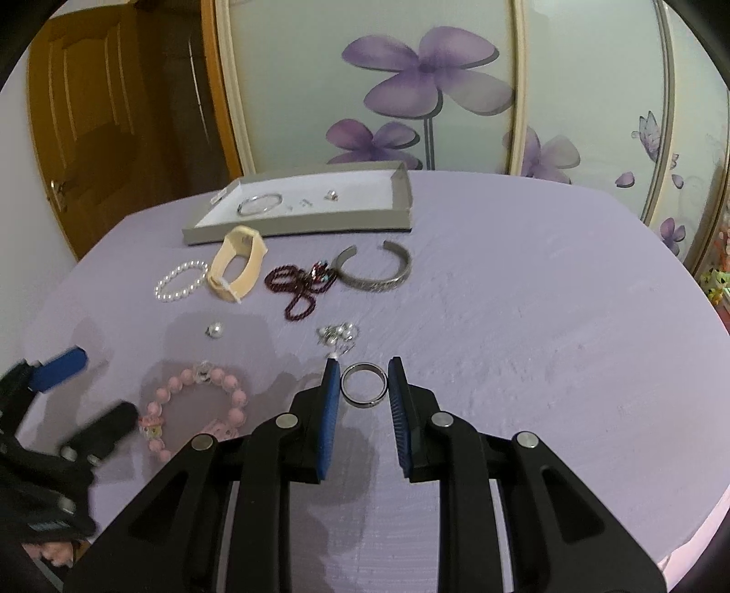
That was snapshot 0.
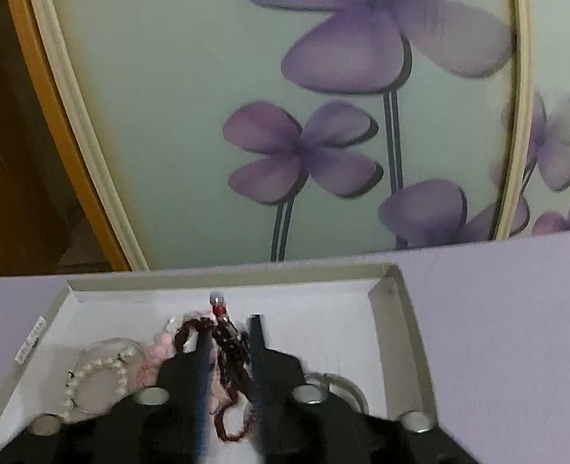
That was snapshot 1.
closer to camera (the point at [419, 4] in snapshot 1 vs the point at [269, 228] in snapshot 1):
The point at [419, 4] in snapshot 1
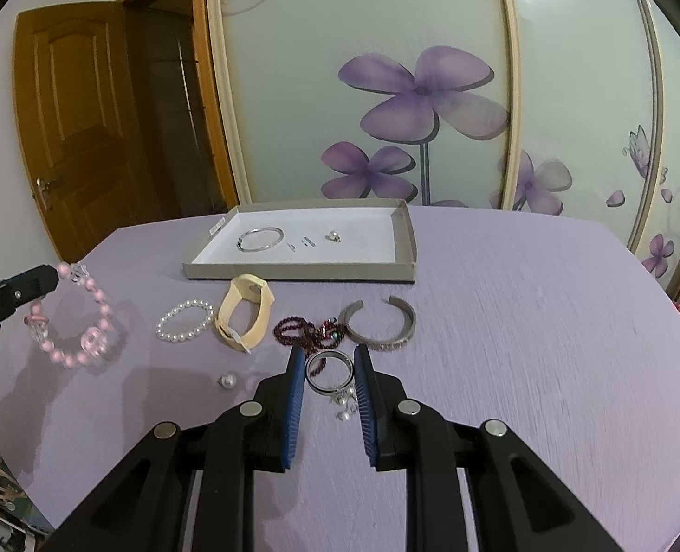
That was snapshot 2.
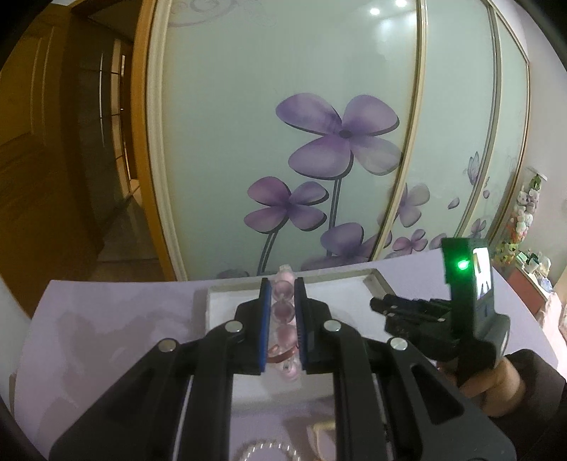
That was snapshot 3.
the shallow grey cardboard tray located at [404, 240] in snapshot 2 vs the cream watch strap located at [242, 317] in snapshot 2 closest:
The cream watch strap
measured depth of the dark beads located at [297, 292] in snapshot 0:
236 mm
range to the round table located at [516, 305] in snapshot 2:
272 mm
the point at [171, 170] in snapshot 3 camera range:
540 mm
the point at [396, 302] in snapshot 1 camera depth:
250 mm
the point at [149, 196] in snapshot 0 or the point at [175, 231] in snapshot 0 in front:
The point at [175, 231] in snapshot 0
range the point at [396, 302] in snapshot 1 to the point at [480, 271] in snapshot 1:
96 mm
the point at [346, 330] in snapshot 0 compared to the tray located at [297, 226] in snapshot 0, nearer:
The point at [346, 330] in snapshot 0
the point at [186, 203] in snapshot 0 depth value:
475 mm
